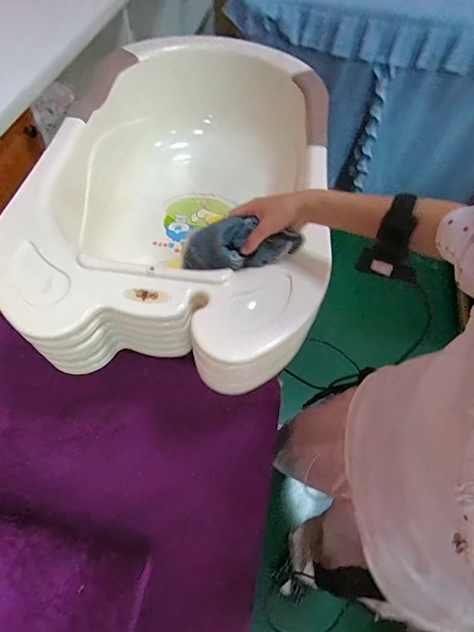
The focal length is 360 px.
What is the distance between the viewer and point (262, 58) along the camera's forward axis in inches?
34.02

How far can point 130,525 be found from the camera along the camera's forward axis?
2.210ft

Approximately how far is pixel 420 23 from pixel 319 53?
1.086 ft

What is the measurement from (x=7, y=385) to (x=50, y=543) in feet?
1.096

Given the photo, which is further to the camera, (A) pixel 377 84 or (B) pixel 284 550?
(A) pixel 377 84

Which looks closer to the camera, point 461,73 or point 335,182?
point 461,73

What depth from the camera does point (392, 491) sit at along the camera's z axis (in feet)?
1.172

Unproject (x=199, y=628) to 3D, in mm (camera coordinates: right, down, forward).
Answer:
(-63, 525, 611)

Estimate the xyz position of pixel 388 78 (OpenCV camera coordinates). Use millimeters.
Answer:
(573, -897, 1373)

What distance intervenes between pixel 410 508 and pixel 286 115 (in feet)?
2.767

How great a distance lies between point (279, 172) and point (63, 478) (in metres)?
0.821

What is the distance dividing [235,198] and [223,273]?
53.2 centimetres

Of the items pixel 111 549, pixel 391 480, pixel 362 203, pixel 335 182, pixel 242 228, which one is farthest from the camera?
pixel 335 182

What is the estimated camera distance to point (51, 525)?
0.608 m

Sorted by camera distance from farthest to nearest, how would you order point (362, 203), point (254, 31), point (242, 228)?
point (254, 31) > point (242, 228) > point (362, 203)

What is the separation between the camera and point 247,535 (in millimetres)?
744

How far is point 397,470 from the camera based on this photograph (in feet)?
1.157

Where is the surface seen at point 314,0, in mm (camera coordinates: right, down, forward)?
(239, -971, 1119)

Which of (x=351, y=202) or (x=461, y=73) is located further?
(x=461, y=73)

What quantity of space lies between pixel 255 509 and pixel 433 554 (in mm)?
523

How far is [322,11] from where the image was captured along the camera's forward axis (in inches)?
45.62

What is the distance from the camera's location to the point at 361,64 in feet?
4.374

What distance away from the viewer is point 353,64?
1.339 metres
